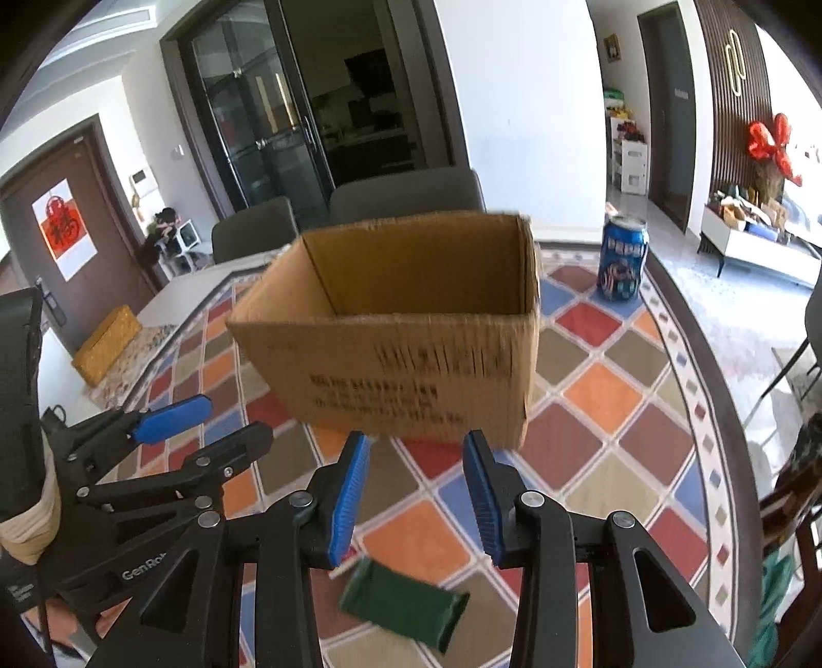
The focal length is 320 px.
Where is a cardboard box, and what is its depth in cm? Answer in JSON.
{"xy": [404, 326], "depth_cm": 17.0}
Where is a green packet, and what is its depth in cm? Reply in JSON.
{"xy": [421, 611], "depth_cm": 16.6}
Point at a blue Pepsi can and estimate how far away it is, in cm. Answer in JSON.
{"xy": [623, 254], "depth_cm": 30.2}
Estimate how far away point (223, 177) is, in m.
1.470
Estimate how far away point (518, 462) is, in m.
0.246
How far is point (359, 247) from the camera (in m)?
0.306
